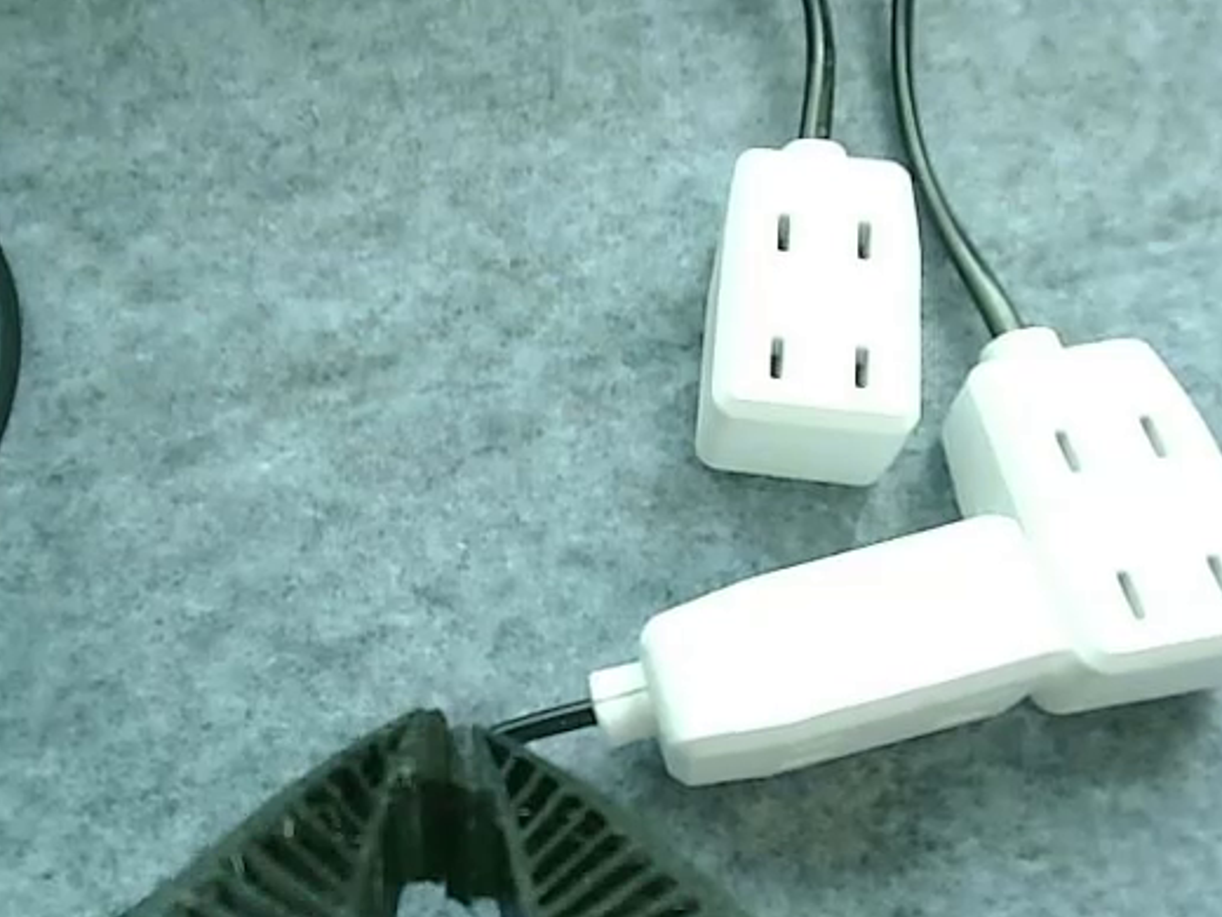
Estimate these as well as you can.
> In the real world, how wide is the white plug at <809, 393>?
3.1cm.
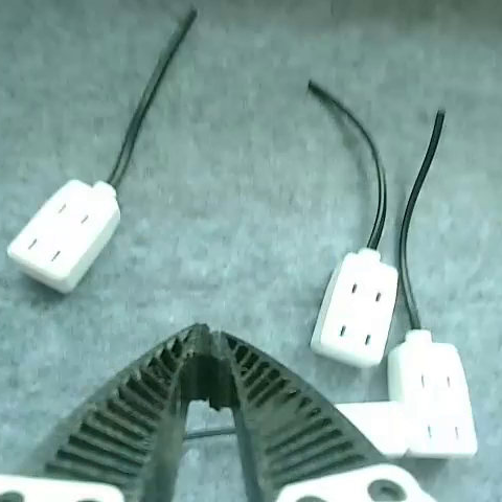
> In the real world, how wide is the plug at <54, 250>?
3.3cm.
